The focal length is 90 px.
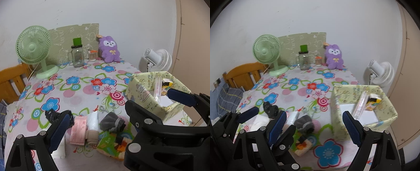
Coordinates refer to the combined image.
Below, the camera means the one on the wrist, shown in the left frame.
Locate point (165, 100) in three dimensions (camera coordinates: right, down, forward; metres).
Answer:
(0.249, 0.057, 0.309)

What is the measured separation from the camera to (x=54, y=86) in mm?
398

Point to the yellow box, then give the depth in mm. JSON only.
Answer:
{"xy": [147, 81], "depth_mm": 307}

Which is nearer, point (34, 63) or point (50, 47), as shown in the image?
point (34, 63)

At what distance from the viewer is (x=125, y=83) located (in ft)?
1.363

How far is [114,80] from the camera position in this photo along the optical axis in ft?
1.432

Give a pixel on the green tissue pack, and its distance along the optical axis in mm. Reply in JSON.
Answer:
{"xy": [108, 145], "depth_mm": 173}

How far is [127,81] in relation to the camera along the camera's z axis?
426 mm

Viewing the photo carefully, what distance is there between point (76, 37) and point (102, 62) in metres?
0.273

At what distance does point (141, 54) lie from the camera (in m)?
0.863

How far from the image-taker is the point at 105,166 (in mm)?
145

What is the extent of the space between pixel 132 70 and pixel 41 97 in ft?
1.682

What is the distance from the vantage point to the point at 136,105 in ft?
0.289

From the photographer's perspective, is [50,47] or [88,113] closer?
[88,113]

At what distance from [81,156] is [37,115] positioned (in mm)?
217

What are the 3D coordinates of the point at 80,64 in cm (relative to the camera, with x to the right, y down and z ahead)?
(-15.7, -13.4, 55.7)

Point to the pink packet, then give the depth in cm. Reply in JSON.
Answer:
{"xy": [78, 128], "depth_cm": 21.9}

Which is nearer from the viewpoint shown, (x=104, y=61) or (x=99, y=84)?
(x=99, y=84)

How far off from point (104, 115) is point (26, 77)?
0.726 metres

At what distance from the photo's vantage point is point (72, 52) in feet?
1.665
